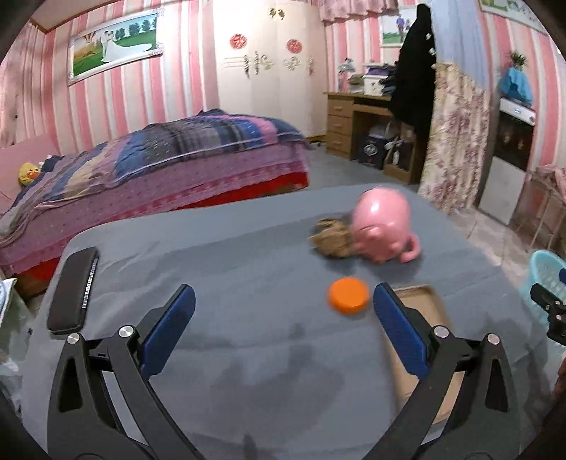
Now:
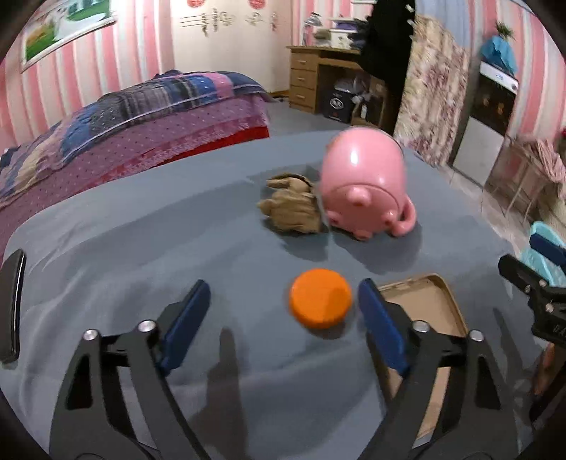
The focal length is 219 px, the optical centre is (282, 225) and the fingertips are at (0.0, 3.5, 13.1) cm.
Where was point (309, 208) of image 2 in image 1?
[344, 241]
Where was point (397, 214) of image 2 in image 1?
[402, 246]
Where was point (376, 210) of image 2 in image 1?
[385, 242]
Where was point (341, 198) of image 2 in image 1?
[364, 235]
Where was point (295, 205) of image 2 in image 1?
[335, 239]
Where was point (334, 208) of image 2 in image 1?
[360, 241]
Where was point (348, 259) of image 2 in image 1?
[368, 274]
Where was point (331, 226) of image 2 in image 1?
[358, 253]
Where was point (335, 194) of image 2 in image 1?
[360, 232]
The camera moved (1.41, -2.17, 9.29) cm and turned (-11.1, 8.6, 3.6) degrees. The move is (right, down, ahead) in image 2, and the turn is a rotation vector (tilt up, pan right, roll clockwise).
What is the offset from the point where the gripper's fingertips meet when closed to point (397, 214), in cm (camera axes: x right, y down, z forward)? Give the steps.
Same point in image 1: (402, 246)
Lens distortion: too large to triangulate
Depth by eye ≈ 14.8 cm
Right of the camera ≈ 8.6 cm
Down from the camera ≈ -0.8 cm
Offset = (right, down, depth) − fingertips = (8.6, -0.8, 14.8) − (0.0, 3.5, 13.1) = (8.6, -4.3, 1.7) cm
Between the fingers? no
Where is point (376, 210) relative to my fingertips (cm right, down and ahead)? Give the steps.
Same point in image 1: (385, 242)
Lens distortion: too large to triangulate
Depth by eye ≈ 14.4 cm
Right of the camera ≈ 6.6 cm
Down from the camera ≈ -1.1 cm
Offset = (right, down, depth) − fingertips = (6.6, -1.1, 14.4) − (0.0, 3.5, 13.1) = (6.6, -4.6, 1.3) cm
Between the fingers? no
